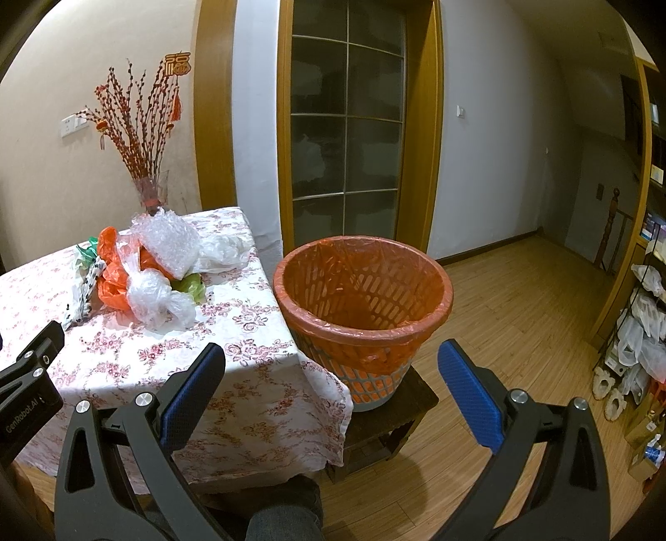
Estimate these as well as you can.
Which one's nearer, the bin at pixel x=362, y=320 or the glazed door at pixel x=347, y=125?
the bin
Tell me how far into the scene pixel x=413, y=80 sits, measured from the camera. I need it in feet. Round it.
approx. 4 feet
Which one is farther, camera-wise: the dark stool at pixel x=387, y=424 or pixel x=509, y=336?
pixel x=509, y=336
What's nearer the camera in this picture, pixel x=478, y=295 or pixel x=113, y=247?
pixel x=113, y=247
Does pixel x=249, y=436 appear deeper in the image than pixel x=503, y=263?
no
